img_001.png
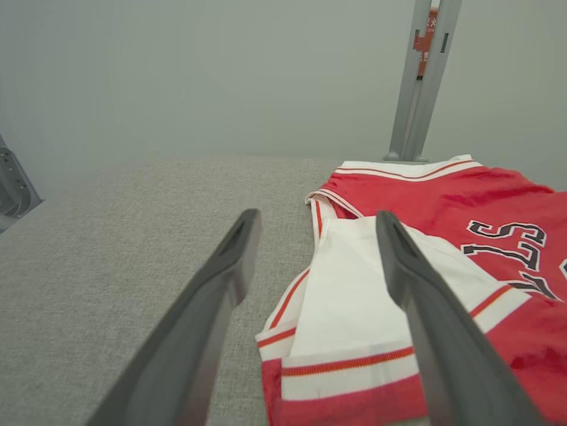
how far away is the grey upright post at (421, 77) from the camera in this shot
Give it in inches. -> Close to 22.3 in.
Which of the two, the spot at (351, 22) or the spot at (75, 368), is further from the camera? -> That's the spot at (351, 22).
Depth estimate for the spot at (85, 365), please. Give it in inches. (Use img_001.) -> It's about 6.9 in away.
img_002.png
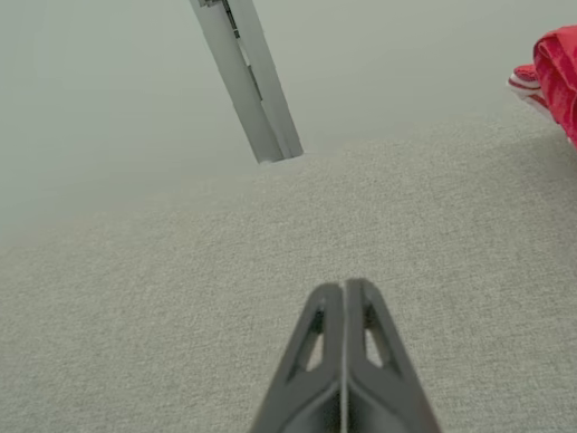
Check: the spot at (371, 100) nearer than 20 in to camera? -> nope
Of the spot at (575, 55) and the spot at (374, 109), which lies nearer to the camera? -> The spot at (575, 55), I think.
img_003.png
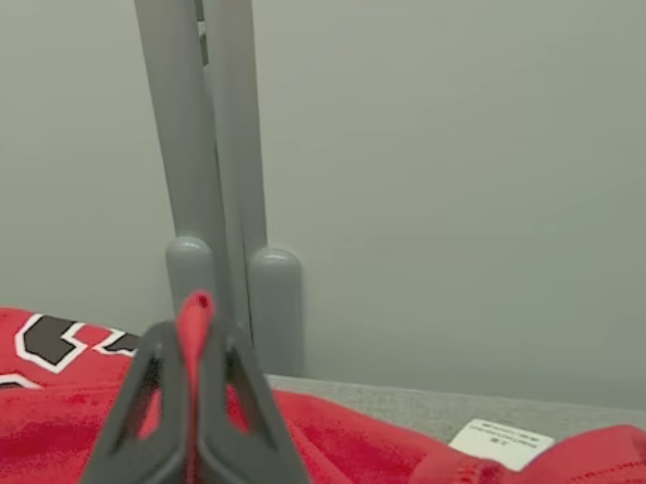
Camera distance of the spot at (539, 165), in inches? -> I'd say 19.2 in.
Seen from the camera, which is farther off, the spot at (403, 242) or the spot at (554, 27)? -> The more distant is the spot at (403, 242).
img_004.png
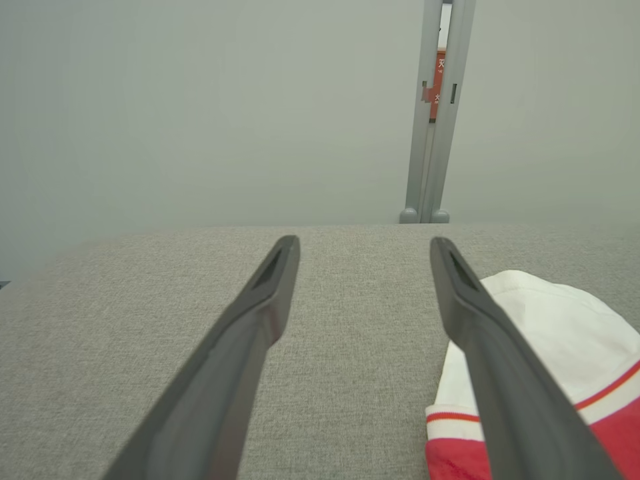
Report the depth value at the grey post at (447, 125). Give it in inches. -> Approximately 23.5 in.
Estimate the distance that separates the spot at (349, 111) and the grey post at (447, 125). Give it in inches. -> ~7.5 in
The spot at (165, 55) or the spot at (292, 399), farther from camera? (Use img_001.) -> I think the spot at (165, 55).
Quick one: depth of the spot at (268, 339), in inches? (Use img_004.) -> It's about 3.2 in away.
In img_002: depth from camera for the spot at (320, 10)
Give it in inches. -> Its depth is about 28.1 in.
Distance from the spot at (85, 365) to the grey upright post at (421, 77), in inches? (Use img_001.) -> I get 26.6 in.
